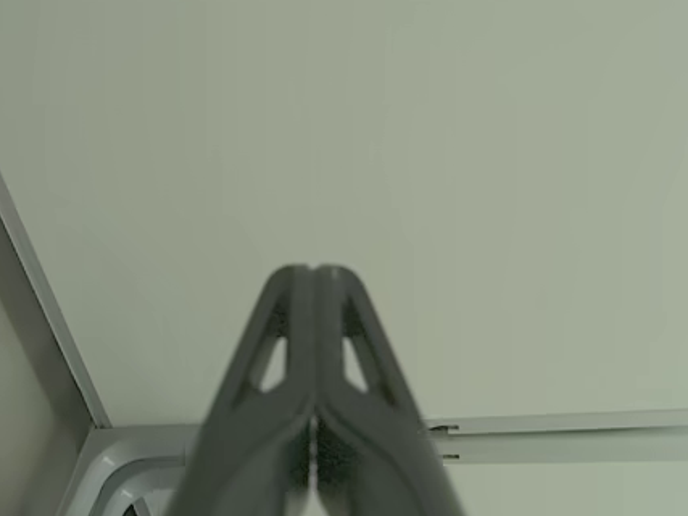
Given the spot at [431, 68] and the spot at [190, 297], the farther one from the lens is the spot at [190, 297].
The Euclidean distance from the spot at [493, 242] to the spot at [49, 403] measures 0.573m.
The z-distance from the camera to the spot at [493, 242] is 0.754m.
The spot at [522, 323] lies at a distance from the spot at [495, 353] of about 0.047m.
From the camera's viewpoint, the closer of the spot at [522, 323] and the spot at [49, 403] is the spot at [522, 323].
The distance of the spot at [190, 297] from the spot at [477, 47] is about 0.375m.
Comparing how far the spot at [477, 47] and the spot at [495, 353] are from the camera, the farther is the spot at [495, 353].
